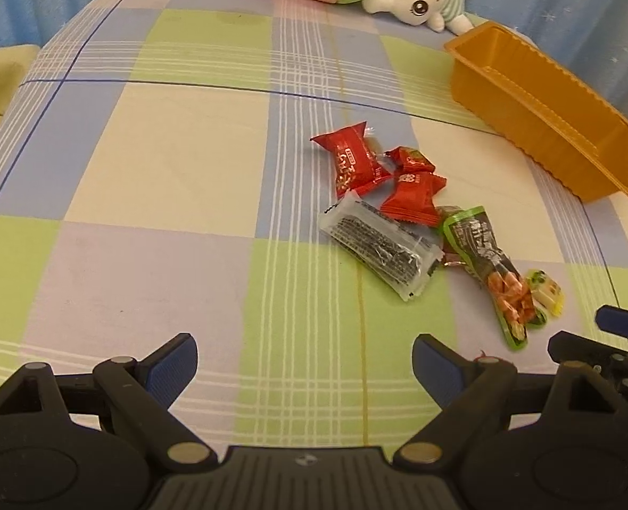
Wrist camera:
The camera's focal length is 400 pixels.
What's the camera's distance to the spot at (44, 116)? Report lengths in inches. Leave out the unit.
11.9
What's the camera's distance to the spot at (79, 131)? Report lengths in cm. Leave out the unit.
30.1
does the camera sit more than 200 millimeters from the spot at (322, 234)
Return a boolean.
True
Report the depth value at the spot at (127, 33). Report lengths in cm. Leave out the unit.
38.9
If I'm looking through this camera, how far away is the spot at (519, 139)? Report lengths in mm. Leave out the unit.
402
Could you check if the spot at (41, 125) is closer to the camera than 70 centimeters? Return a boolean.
True
